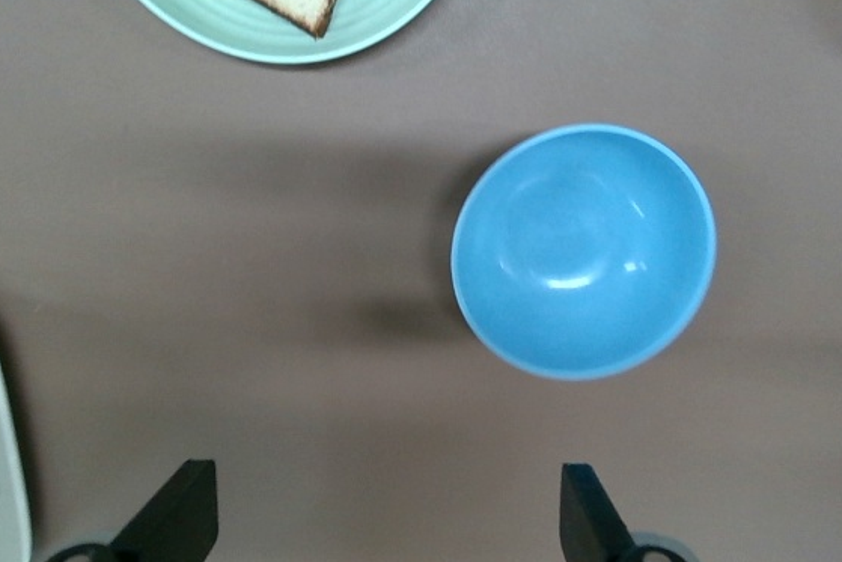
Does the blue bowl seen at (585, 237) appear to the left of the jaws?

No.

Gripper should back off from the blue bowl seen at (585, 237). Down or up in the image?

Down.

